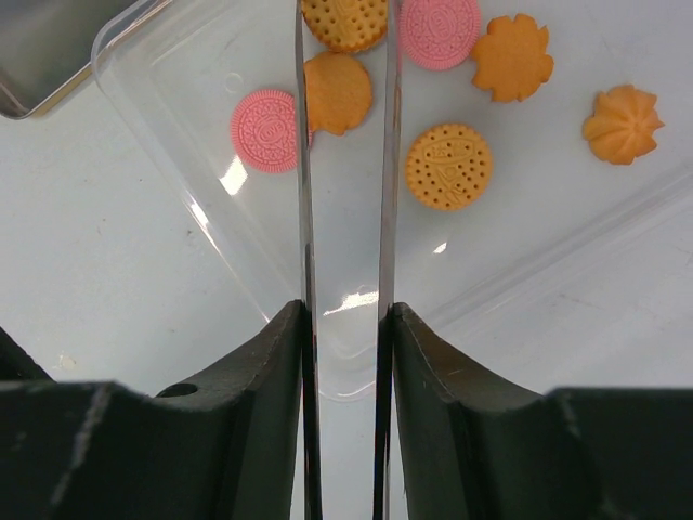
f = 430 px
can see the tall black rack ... no
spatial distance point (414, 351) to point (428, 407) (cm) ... 2.2
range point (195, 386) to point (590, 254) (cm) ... 25.6
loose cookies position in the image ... (448, 166)
